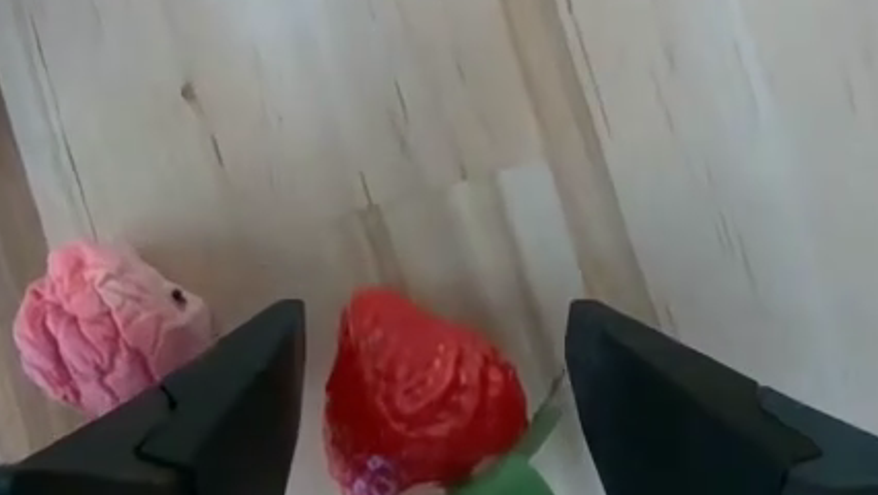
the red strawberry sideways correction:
left: 0.5 cm
